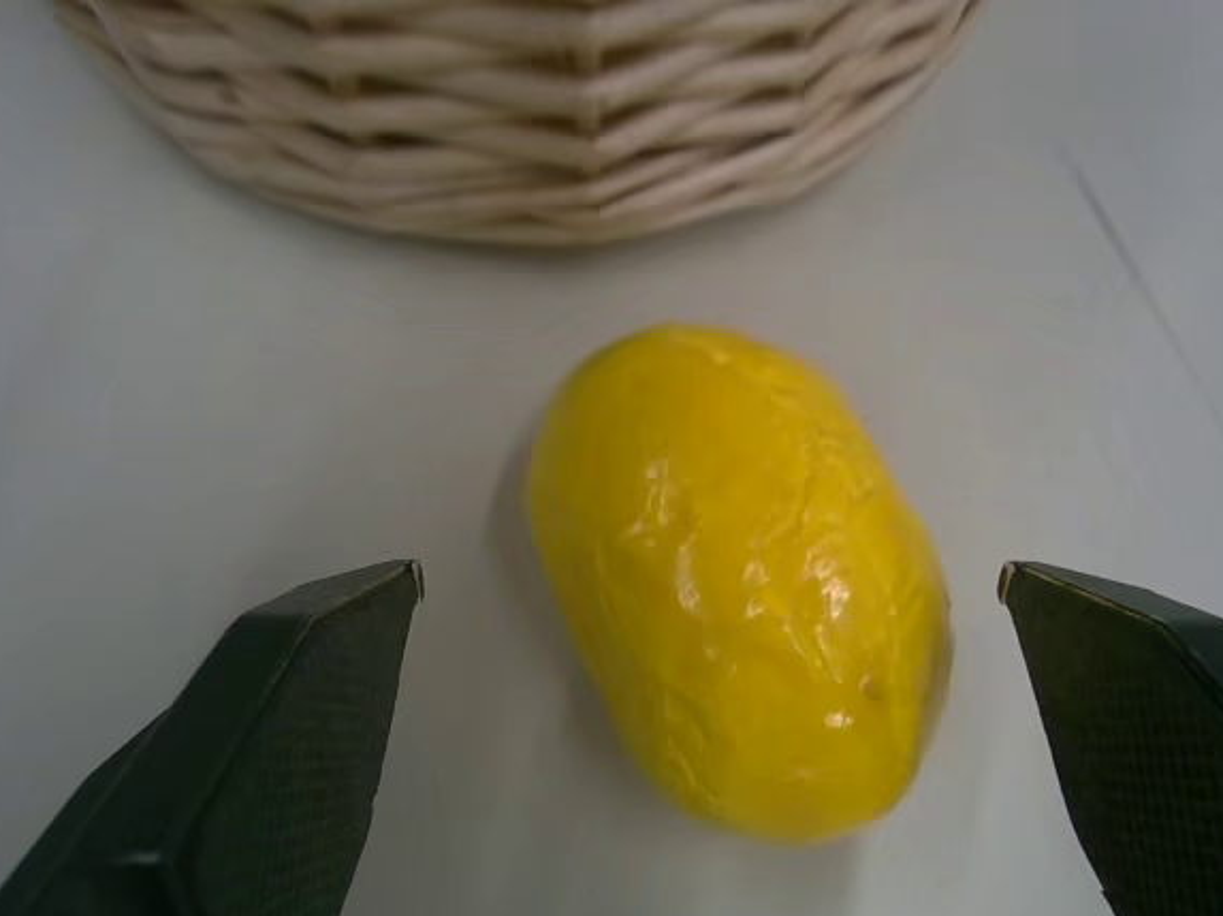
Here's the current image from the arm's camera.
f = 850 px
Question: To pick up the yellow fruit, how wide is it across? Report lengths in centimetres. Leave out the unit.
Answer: 4.5

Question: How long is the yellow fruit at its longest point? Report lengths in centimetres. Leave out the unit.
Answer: 6.7

